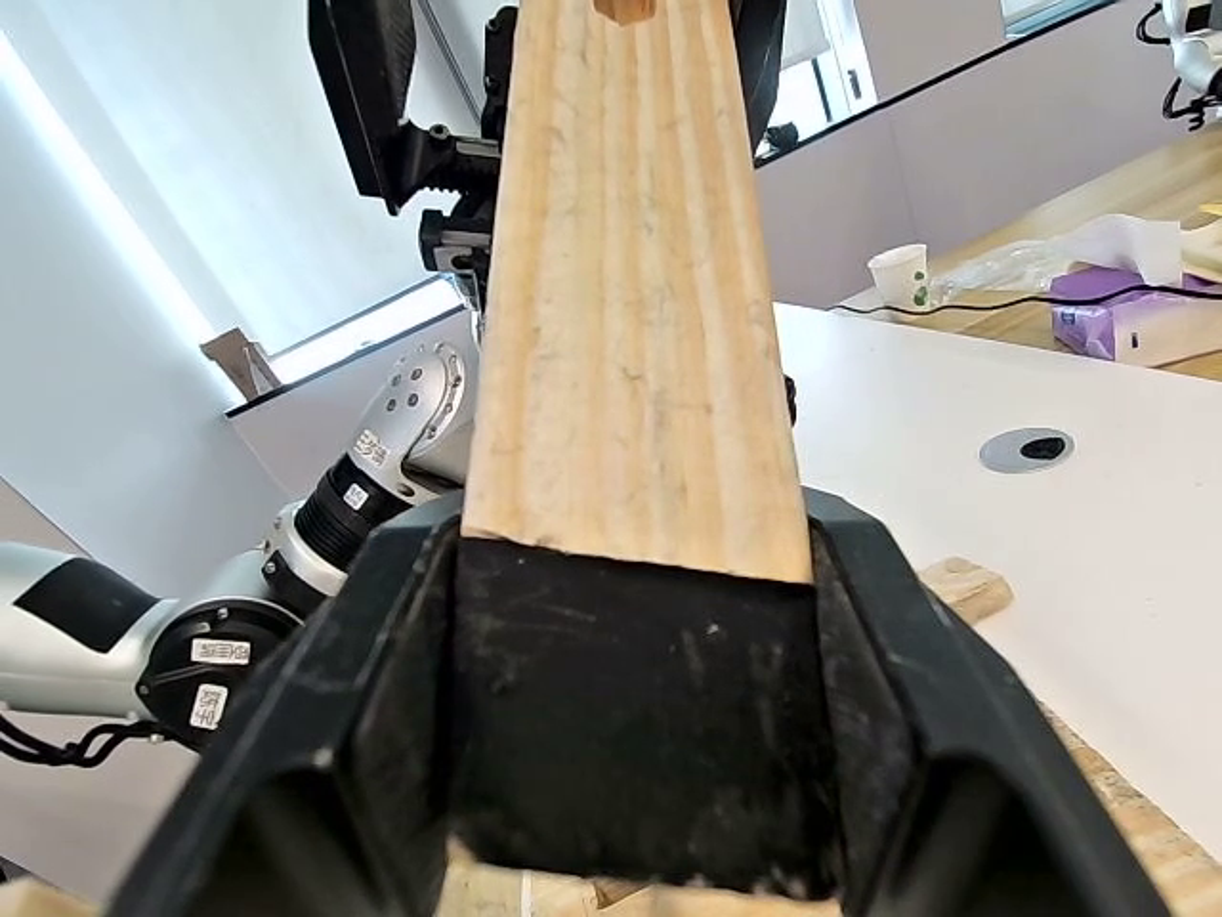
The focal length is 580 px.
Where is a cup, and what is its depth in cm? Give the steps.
Position in the image: (902, 268)
Edges: (896, 250), (901, 307)
Span in pixels = √((901 - 896)² + (307 - 250)²) = 57 px
True span ≈ 7.6 cm
Distance = focal length × true span / span in pixels = 580 × 7.6 / 57 = 77.3 cm
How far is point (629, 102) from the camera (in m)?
0.101
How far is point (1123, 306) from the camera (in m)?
0.466
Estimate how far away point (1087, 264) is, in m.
0.541
